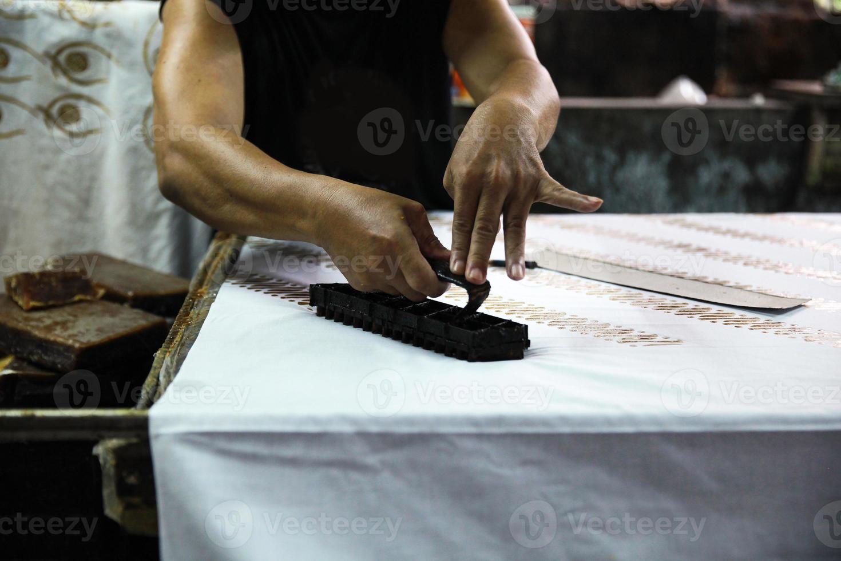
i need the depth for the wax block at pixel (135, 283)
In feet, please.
5.8 feet.
